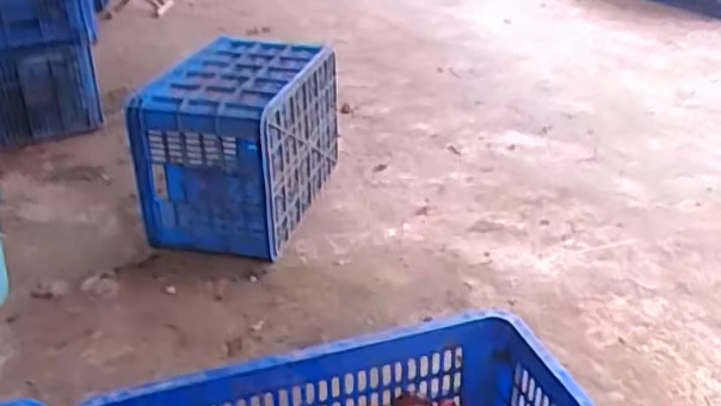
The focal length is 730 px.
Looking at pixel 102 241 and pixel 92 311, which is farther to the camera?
pixel 102 241

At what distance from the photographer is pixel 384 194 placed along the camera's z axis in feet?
6.381

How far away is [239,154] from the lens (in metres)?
1.516

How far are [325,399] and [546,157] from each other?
1.371 meters

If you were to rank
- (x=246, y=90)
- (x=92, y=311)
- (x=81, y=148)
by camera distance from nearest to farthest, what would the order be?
(x=92, y=311) → (x=246, y=90) → (x=81, y=148)

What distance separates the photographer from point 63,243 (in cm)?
175.6

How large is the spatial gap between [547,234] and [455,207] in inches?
10.43

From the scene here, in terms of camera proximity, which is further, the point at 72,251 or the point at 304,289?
the point at 72,251

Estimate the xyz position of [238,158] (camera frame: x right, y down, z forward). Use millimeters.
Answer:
(-257, -94, 1523)

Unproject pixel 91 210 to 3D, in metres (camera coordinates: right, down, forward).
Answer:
(-0.662, 0.019, 1.786)

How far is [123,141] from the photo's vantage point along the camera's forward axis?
2.280m

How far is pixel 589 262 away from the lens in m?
1.601

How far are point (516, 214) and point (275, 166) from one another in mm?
626

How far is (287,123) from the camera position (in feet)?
5.155

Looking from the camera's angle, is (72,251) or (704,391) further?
(72,251)

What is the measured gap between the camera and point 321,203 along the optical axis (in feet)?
5.997

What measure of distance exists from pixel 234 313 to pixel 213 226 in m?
0.249

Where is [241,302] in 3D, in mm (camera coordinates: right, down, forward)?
(-242, 203, 1478)

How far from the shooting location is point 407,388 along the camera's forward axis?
92.9 centimetres

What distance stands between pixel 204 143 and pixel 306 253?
1.116 feet

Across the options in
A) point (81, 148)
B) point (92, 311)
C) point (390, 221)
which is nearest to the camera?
point (92, 311)

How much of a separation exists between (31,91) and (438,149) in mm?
1241

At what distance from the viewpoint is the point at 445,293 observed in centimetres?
149.8
